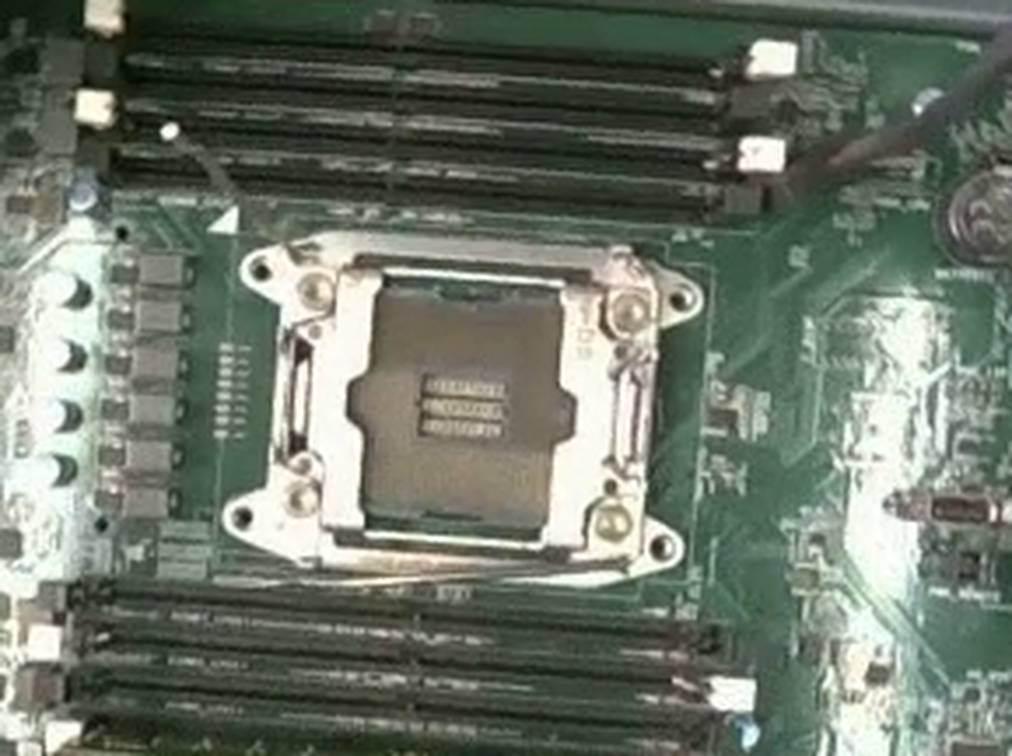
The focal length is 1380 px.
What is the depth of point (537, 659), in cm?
31.1
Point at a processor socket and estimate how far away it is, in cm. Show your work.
Pixel: (460, 404)
Endpoints: (275, 395), (653, 422)
Size in pixels = √((653 − 275)² + (422 − 395)²) = 379 px
Real size ≈ 8.4 cm
Depth = focal length × real size ÷ size in pixels = 1380 × 8.4 ÷ 379 = 30.6 cm
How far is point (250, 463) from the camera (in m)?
0.315
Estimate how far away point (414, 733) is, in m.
0.314
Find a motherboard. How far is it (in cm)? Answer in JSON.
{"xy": [383, 467], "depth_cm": 31.1}
